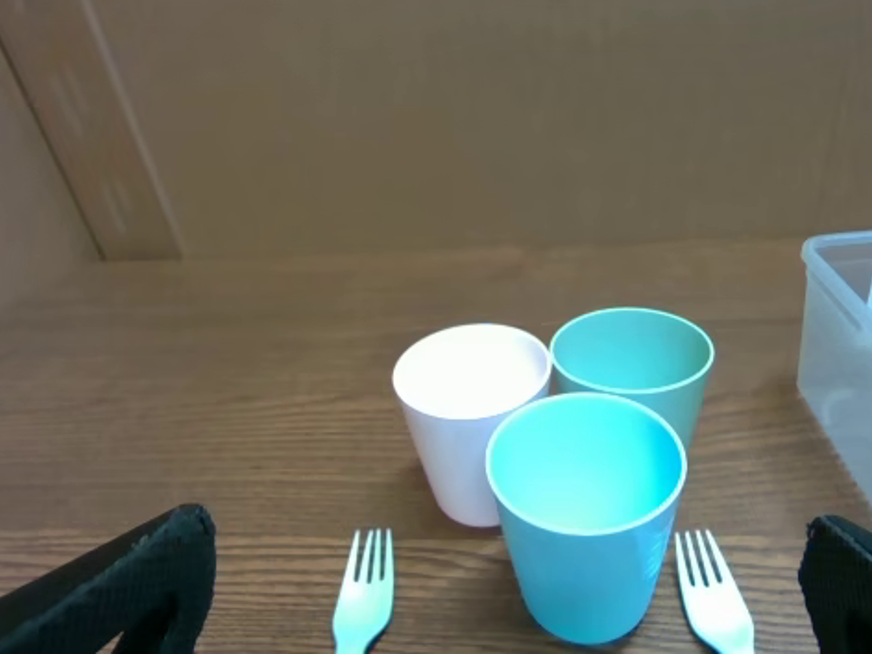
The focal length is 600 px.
Camera distance of the teal fork near (366, 592)?
A: 54.6 centimetres B: 27.4 centimetres
B: 27.4 centimetres
To aim at the teal fork near (366, 592), where should the TCP go, across and up or down?
A: left by 6.7 centimetres, then up by 15.9 centimetres B: left by 6.7 centimetres, then down by 15.9 centimetres C: right by 6.7 centimetres, then up by 15.9 centimetres D: right by 6.7 centimetres, then down by 15.9 centimetres
B: left by 6.7 centimetres, then down by 15.9 centimetres
